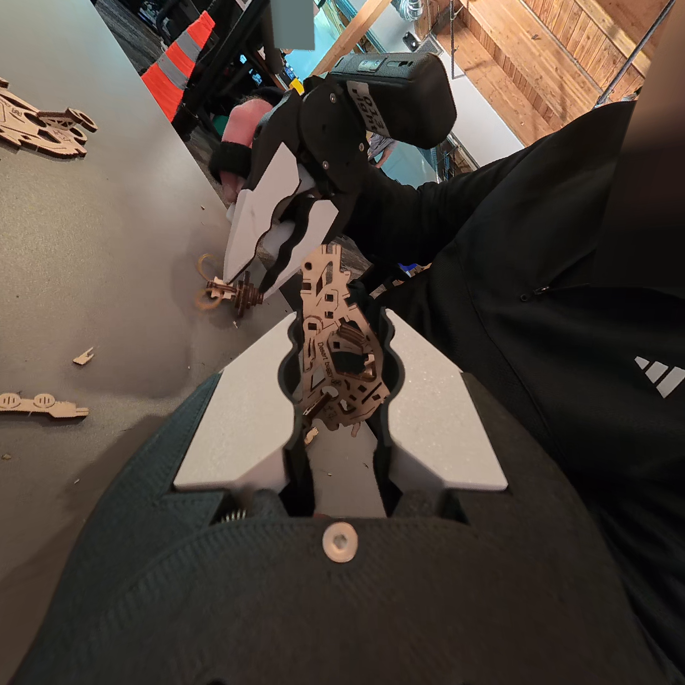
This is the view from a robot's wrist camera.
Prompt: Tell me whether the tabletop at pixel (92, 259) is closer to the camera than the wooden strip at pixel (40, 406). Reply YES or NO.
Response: NO

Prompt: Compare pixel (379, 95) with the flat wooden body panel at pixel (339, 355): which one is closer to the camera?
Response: The flat wooden body panel at pixel (339, 355)

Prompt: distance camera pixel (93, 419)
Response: 11 cm

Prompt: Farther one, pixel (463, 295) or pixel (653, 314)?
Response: Pixel (463, 295)

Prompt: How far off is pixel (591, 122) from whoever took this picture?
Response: 29 cm

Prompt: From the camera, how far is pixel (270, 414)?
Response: 8 cm

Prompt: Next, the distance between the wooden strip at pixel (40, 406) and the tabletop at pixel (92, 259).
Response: 9 cm

